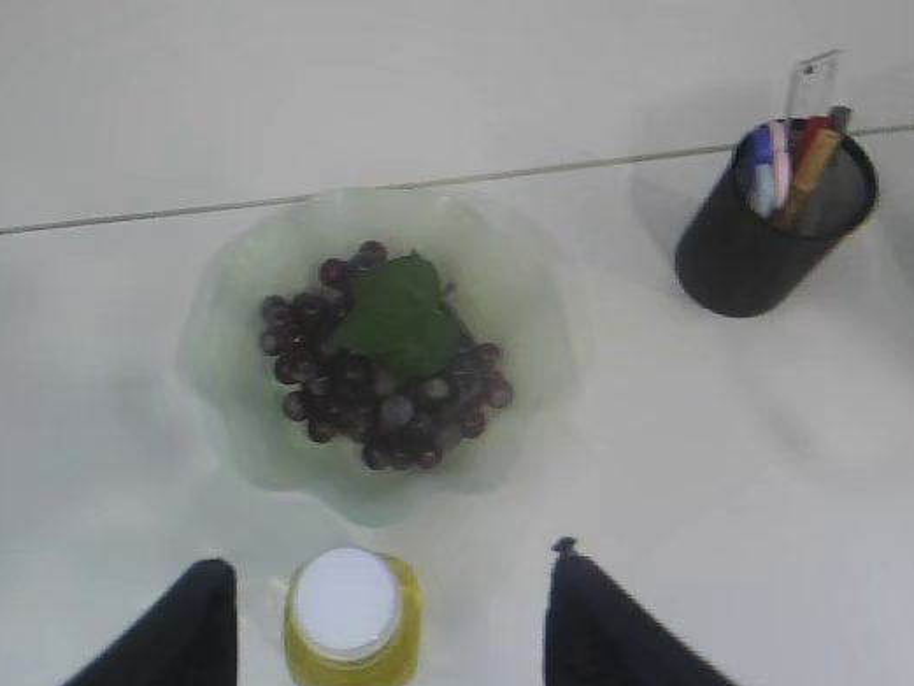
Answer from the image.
L/R offset to the yellow bottle from the tips? In millimetres, please.
-> 11mm left
How far does the hand have to reach forward to get level with the yellow bottle?
A) 231mm B) 163mm
-> B
